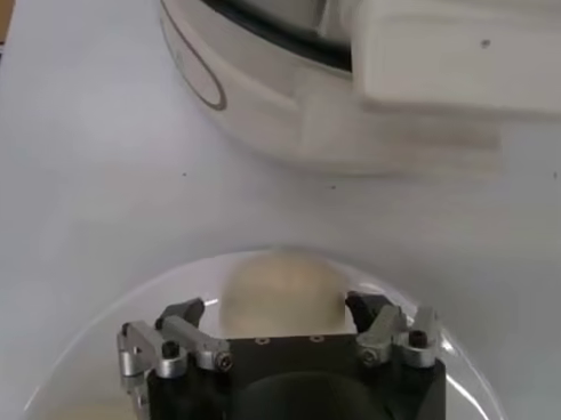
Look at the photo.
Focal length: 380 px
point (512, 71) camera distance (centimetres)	10
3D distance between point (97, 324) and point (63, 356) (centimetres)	3
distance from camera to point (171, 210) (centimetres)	27
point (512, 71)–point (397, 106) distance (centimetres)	3
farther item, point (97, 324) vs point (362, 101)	point (97, 324)
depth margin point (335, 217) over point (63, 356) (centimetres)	7
